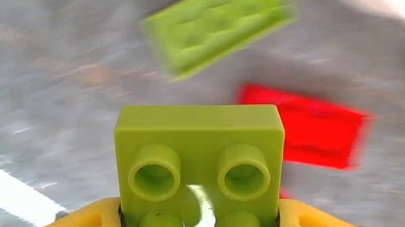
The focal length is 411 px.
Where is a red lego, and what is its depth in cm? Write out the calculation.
Position in the image: (309, 126)
Edge pixels: (291, 161), (307, 96)
Size in the image = √((307 − 291)² + (161 − 96)²) = 67 px
Real size ≈ 3.4 cm
Distance = focal length × real size / size in the image = 411 × 3.4 / 67 = 20.9 cm
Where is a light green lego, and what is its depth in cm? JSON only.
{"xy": [200, 177], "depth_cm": 7.7}
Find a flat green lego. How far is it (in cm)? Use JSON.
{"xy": [220, 19], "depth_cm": 19.1}
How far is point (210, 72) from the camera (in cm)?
20.6
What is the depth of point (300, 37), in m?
0.216
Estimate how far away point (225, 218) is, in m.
0.078
